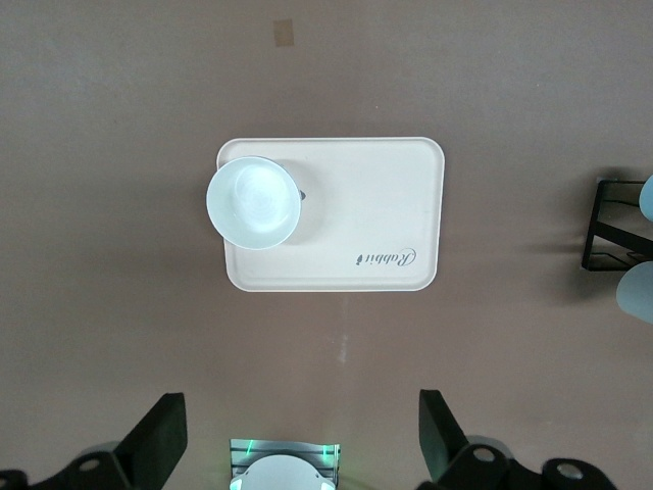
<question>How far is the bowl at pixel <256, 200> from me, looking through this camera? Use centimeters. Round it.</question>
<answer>Around 54 cm.</answer>
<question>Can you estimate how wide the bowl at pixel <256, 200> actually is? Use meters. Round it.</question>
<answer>Looks like 0.12 m.</answer>
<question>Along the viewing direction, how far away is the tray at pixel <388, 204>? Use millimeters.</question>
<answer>556 mm.</answer>
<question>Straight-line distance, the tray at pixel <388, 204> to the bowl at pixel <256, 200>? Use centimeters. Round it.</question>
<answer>approx 18 cm</answer>
